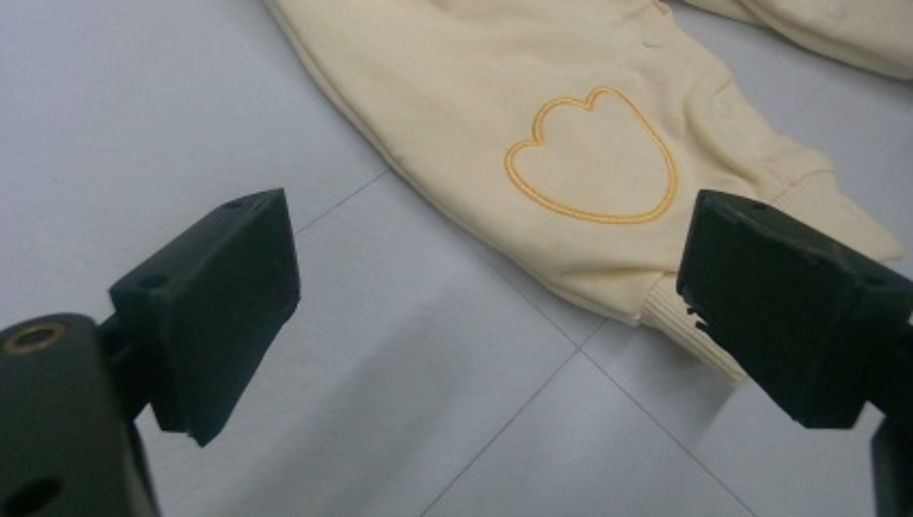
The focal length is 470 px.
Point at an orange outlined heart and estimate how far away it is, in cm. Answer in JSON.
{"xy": [649, 216], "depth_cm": 15.5}
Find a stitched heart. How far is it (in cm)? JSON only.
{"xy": [591, 179], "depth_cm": 16.2}
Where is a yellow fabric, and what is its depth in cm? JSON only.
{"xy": [550, 110], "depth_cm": 17.7}
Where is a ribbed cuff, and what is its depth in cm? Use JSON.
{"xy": [666, 317], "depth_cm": 13.9}
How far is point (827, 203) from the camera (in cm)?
15.3
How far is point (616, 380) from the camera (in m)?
0.145
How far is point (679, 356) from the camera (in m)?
0.149
